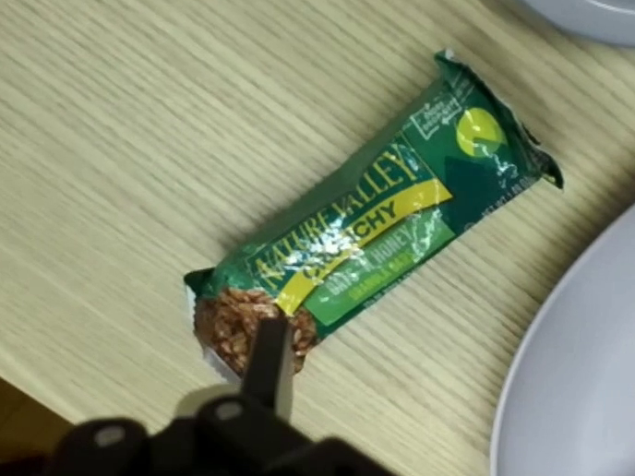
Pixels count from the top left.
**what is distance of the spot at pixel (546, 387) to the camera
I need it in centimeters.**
Close to 23.5 centimeters.

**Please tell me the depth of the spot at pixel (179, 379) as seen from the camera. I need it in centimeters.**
The camera is 26.7 centimeters from the spot at pixel (179, 379).

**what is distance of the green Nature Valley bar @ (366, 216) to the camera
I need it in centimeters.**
Approximately 20.9 centimeters.

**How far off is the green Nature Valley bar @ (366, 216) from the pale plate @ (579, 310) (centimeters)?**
Just about 8.0 centimeters.

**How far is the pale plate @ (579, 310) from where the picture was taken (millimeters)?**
The camera is 222 millimeters from the pale plate @ (579, 310).

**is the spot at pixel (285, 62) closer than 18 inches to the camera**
Yes.

